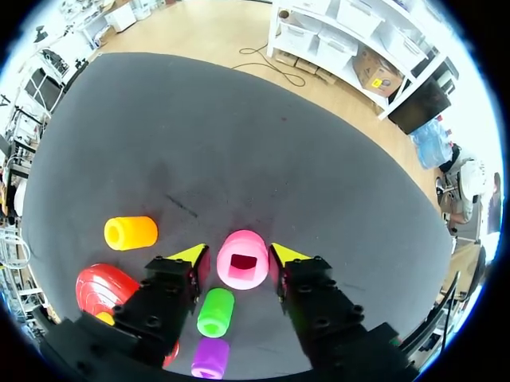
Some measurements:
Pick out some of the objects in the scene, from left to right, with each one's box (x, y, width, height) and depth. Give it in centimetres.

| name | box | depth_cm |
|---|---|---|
| orange plastic cup | [104, 216, 54, 35] | 11.6 |
| green plastic cup | [197, 288, 37, 50] | 9.6 |
| white shelf | [274, 37, 114, 72] | 86.5 |
| cardboard box | [275, 50, 23, 17] | 101.4 |
| cardboard box | [296, 58, 22, 16] | 99.6 |
| cardboard box | [316, 68, 22, 16] | 96.4 |

